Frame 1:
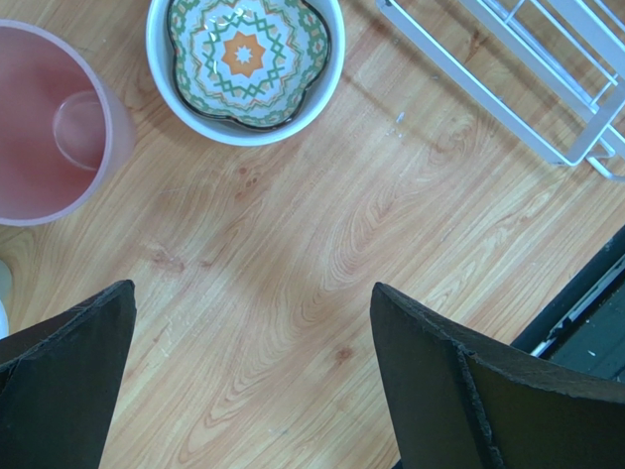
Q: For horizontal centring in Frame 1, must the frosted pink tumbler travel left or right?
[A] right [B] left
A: A
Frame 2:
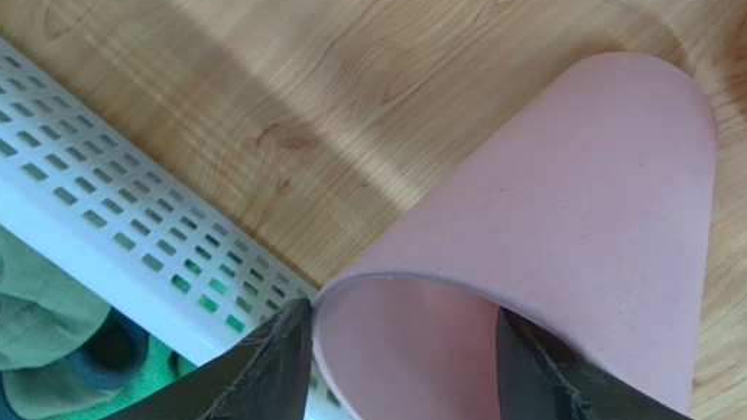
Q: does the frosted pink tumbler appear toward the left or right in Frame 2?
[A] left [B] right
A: B
